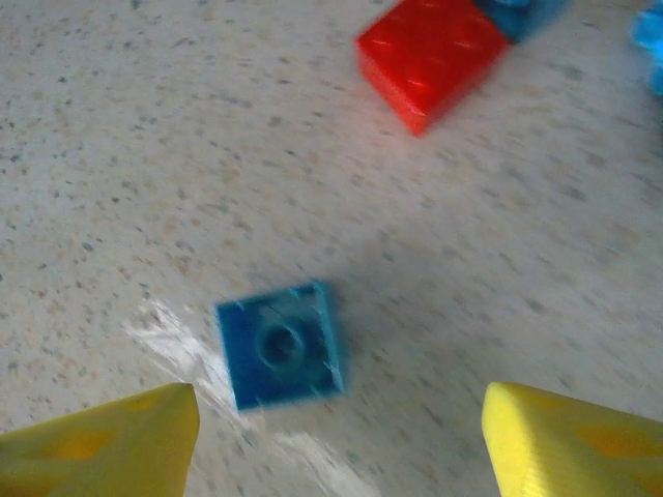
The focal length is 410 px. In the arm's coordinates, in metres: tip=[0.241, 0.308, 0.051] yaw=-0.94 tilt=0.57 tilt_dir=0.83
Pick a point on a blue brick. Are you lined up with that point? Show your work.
Blue brick: at (282, 333)
Where the gripper would land: (347, 385)
Error right in the image ~ -0.019 m
Error up in the image ~ 0.014 m
Image right, in the arm's axes = (cos(yaw), sin(yaw)) = (cos(-0.94), sin(-0.94)) = (0.590, -0.808)
Image up, in the arm's axes = (-sin(yaw), cos(yaw)) = (0.808, 0.590)
Move = error right * image right + error up * image up = -0.019 * (0.590, -0.808) + 0.014 * (0.808, 0.590) = (0.000, 0.024) m
New position = tip + move = (0.241, 0.308) + (0.000, 0.024) = (0.241, 0.332) m
Length of the move = sqrt(0.000**2 + 0.024**2) = 0.024 m
Lined up (within 0.02 m)? 0.024 >= 0.02, so no
